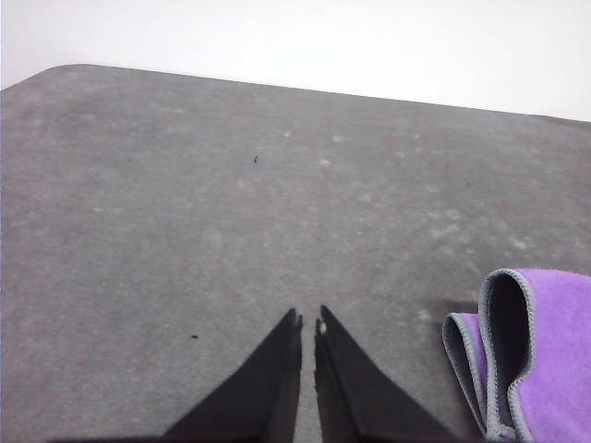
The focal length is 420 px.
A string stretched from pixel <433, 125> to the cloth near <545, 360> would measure 0.452 metres.
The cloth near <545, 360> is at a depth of 0.237 metres.
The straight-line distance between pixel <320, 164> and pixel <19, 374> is 0.337 metres.
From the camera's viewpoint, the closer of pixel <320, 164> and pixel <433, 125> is pixel <320, 164>.
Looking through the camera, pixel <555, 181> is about 0.507 metres away.
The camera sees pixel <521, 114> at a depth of 0.725 metres.
